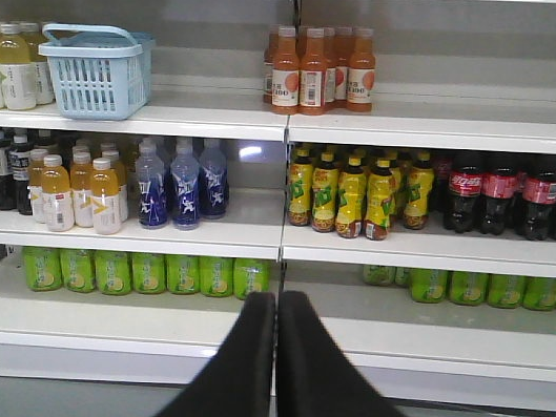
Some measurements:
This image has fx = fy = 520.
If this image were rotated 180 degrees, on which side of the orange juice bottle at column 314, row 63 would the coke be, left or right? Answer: Left
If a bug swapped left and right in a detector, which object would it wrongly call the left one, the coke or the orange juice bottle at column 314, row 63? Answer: The coke
